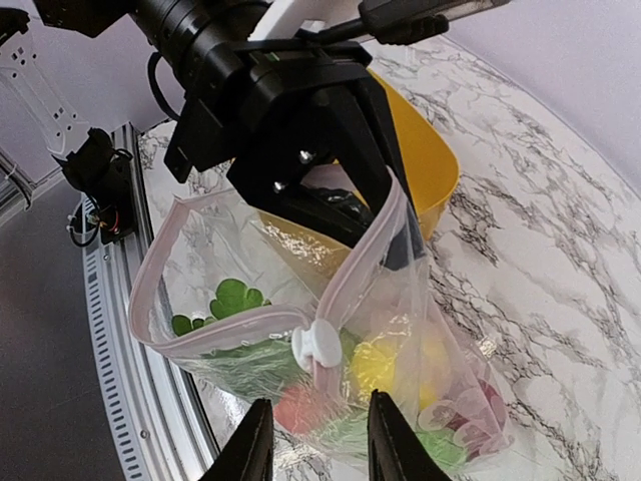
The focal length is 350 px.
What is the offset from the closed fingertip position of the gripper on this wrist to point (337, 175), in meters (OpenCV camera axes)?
(0.010, -0.081, 0.066)

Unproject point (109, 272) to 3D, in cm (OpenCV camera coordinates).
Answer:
(-30.7, 5.2, 46.2)

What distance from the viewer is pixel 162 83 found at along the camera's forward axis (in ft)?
2.081

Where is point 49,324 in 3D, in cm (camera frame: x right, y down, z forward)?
(-42.0, 13.8, 43.0)

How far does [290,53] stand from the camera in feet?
0.375

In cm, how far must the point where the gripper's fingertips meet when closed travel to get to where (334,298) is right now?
3.7

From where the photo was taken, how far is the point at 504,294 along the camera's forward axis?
361 mm

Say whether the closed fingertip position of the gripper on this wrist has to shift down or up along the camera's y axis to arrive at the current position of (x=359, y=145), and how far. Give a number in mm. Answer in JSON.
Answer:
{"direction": "up", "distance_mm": 85}

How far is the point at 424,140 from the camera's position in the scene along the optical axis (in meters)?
0.370

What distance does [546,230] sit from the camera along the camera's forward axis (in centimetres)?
39.1

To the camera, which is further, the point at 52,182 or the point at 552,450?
the point at 52,182

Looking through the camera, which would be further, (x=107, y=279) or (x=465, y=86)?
(x=465, y=86)

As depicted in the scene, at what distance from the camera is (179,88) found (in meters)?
0.661

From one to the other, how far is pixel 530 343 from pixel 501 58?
0.566 meters

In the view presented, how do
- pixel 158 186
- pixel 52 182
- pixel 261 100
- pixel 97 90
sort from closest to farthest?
1. pixel 261 100
2. pixel 158 186
3. pixel 97 90
4. pixel 52 182

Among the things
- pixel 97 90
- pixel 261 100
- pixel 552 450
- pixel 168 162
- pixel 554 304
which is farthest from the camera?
pixel 97 90

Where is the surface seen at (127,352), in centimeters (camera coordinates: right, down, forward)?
(-24.1, 15.0, 39.2)

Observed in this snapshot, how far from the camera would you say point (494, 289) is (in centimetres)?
36.7

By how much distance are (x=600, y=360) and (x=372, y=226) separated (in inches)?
15.57

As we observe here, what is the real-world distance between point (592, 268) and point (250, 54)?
1.558 feet

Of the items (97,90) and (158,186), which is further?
(97,90)

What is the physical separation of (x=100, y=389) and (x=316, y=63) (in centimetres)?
46.1

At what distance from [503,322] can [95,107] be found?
816 millimetres

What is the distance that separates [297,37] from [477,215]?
37.3cm

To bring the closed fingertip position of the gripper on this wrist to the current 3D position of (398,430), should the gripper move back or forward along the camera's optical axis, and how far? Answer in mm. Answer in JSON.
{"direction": "back", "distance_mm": 21}

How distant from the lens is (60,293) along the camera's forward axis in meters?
0.457

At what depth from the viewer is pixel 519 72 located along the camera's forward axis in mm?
550
